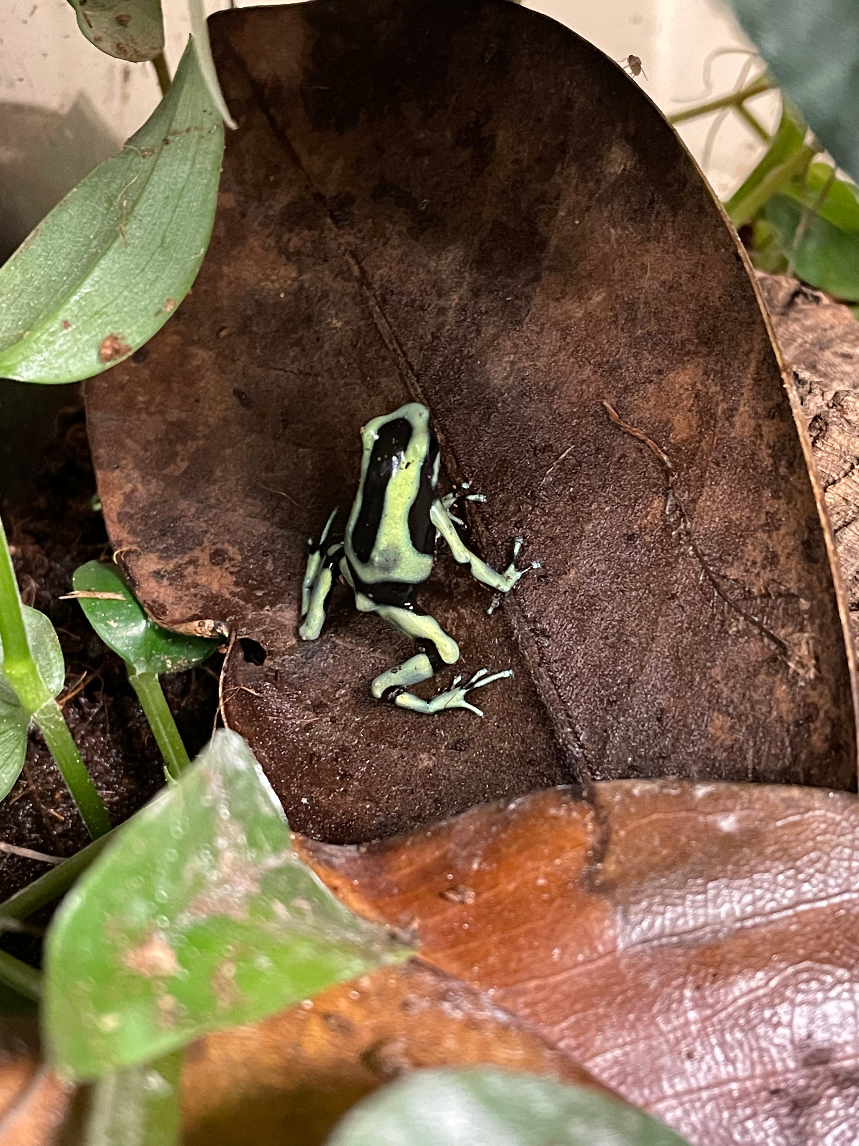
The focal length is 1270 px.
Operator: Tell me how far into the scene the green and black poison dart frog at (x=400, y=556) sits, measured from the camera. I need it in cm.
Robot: Approximately 17.2 centimeters.
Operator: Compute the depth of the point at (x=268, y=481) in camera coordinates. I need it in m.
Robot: Close to 0.168 meters.
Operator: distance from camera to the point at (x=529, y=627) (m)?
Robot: The camera is 0.156 meters from the point at (x=529, y=627).
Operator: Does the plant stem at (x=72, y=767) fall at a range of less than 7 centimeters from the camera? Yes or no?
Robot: no
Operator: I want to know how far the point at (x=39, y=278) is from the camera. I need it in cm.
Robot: It's about 14.0 centimeters away.
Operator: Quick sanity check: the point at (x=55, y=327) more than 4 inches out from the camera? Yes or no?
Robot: yes
